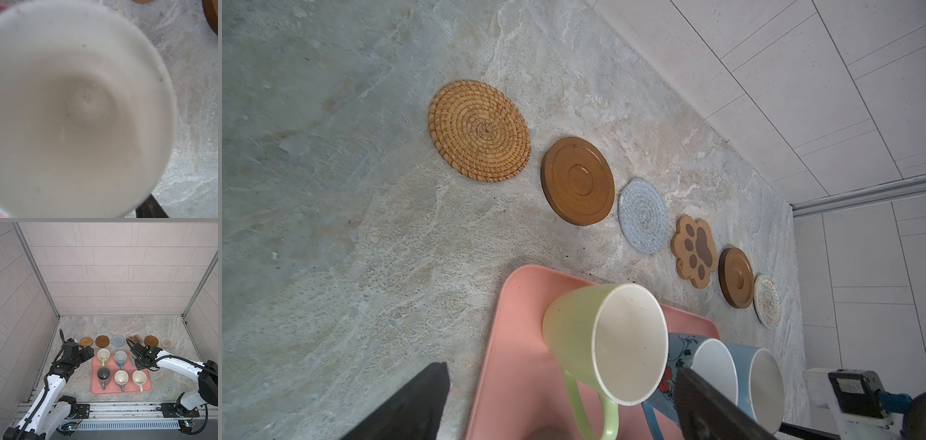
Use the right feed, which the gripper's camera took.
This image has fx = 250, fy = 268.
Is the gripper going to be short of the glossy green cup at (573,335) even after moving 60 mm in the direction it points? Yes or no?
yes
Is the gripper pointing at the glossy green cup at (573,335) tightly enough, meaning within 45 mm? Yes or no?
no
